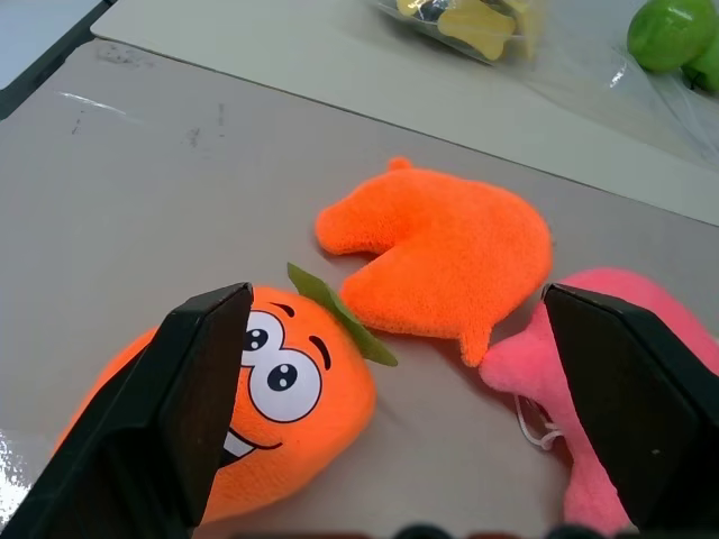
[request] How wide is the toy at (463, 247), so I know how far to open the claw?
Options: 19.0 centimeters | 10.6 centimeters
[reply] 10.6 centimeters
